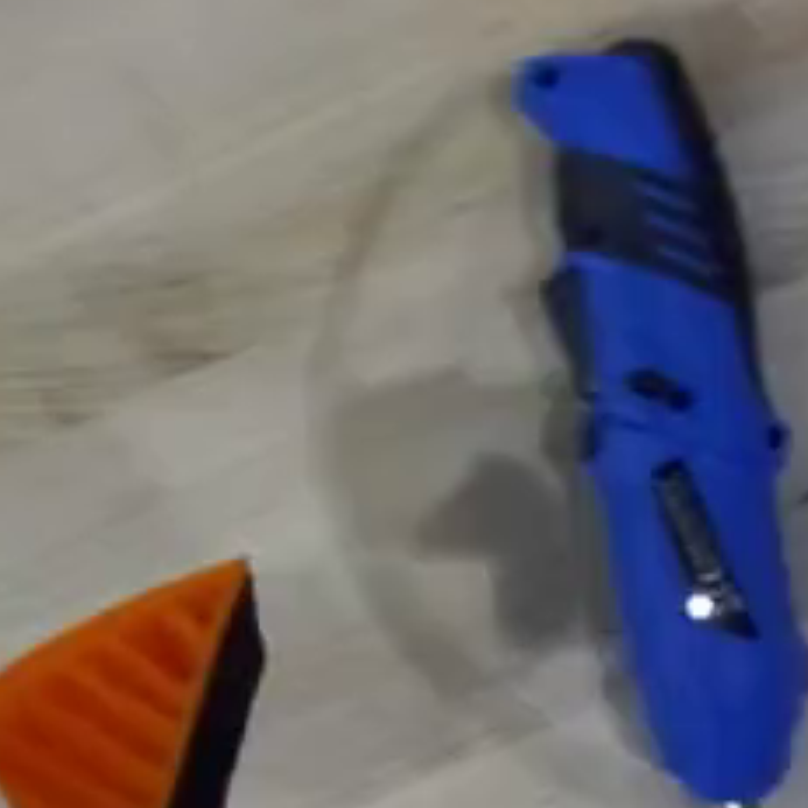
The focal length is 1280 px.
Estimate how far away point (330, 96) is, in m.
0.356
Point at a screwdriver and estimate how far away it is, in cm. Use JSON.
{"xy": [659, 442], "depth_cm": 32.8}
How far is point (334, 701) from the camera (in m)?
0.378
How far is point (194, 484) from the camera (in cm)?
37.0
